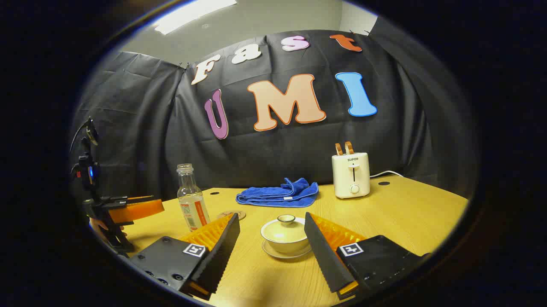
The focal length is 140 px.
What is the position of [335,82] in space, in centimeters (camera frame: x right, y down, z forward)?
(33.0, -46.2, 58.8)

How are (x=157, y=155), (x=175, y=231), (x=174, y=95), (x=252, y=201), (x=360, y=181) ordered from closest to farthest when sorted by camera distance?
(x=175, y=231) → (x=360, y=181) → (x=252, y=201) → (x=157, y=155) → (x=174, y=95)

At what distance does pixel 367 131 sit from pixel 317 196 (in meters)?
0.443

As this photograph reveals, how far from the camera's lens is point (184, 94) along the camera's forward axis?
0.856 meters

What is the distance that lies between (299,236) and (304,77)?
0.787m

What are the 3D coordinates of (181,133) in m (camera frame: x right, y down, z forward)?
(-0.702, -0.199, 0.848)

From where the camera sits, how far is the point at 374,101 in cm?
52.7

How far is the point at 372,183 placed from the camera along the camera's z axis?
1.709 feet

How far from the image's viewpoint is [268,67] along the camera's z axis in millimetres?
679

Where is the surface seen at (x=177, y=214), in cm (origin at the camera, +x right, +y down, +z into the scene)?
(-35.8, 24.2, 37.3)

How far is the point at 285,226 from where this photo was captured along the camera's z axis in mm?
189

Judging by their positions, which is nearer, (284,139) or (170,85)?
(284,139)

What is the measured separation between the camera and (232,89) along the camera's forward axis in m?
0.748

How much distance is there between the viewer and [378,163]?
55.9 centimetres

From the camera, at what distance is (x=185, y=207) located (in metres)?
0.227

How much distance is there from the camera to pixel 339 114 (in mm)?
607

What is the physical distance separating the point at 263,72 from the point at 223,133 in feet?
1.643

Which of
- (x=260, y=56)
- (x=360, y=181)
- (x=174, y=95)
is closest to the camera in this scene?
(x=360, y=181)

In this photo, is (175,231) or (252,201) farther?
(252,201)

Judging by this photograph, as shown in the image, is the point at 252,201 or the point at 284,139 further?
the point at 284,139

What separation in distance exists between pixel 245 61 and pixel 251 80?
0.248 meters

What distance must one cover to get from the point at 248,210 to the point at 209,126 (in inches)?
27.03

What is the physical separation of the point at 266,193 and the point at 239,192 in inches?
9.12
